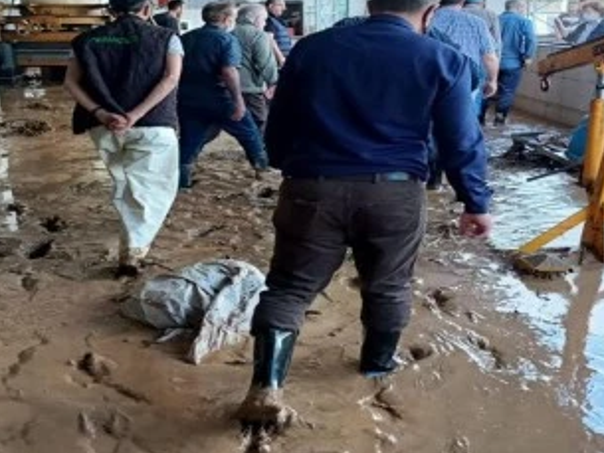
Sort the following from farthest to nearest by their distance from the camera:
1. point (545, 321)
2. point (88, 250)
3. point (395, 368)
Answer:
1. point (88, 250)
2. point (545, 321)
3. point (395, 368)

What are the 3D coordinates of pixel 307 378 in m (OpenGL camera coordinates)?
(0.02, -0.59, -2.96)

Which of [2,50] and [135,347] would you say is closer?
[135,347]

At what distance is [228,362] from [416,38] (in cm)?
148

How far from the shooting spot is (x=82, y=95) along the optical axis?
3.92 m

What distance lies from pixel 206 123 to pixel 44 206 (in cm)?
135

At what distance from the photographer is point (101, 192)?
19.6 ft

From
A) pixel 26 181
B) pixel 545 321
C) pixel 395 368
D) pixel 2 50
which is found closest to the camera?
pixel 395 368

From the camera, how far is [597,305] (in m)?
3.80

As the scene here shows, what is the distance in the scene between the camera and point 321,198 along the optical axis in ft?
8.18

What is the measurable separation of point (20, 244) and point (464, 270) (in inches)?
105

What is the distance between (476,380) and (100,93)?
2.32 metres

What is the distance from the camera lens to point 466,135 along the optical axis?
2.53m

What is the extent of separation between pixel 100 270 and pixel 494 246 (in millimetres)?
2369

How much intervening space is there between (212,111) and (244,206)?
2.42 feet

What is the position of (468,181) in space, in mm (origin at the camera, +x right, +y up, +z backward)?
(570, 157, -2625)

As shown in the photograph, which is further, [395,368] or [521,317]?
[521,317]

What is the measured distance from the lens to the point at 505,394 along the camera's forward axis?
288cm

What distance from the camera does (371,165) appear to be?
97.7 inches

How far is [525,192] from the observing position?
615cm

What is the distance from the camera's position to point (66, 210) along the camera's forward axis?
5.44 metres

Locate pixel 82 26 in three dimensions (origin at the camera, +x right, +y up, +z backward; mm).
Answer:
(-3662, 3330, -12549)

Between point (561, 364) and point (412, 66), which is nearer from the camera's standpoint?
point (412, 66)
